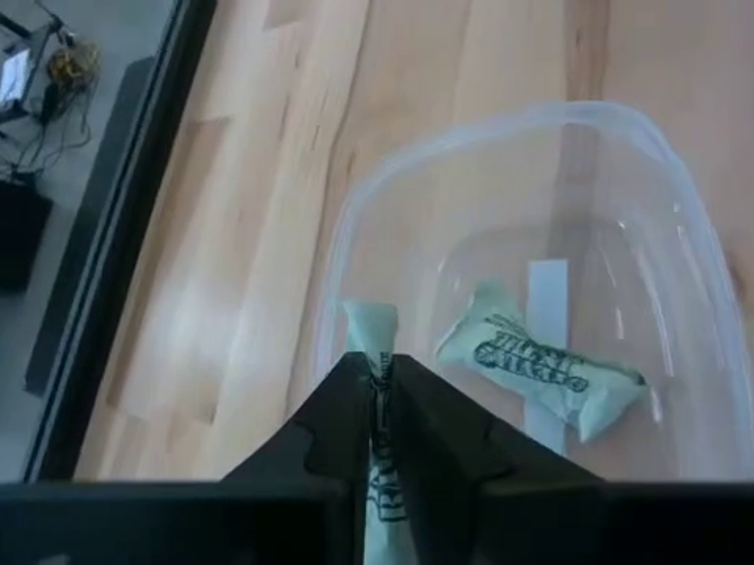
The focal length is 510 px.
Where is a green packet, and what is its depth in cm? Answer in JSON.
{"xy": [585, 390], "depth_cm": 13.7}
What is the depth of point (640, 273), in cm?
14.7
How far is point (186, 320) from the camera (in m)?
0.259
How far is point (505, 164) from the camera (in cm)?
18.3
